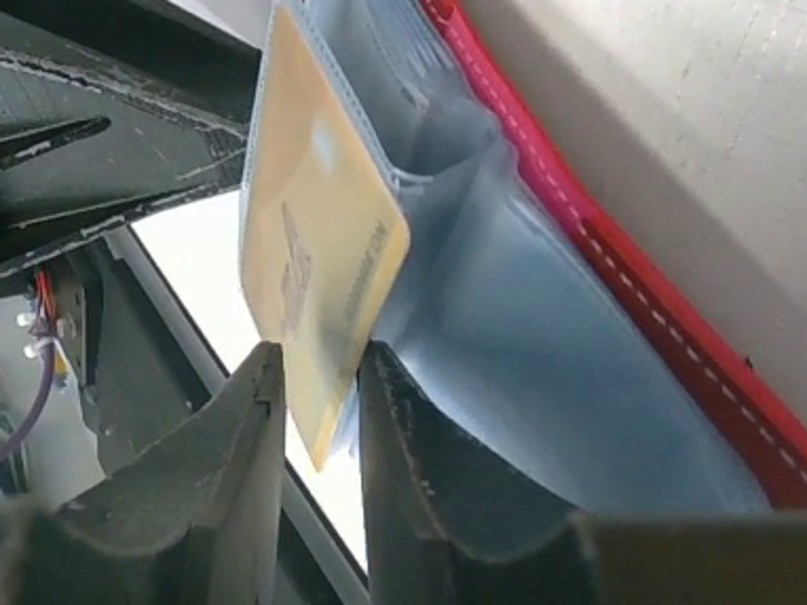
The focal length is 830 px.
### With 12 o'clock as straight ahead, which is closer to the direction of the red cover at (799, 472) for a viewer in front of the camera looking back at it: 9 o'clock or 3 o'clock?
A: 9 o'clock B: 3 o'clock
A

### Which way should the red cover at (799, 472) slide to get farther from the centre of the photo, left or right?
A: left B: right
B

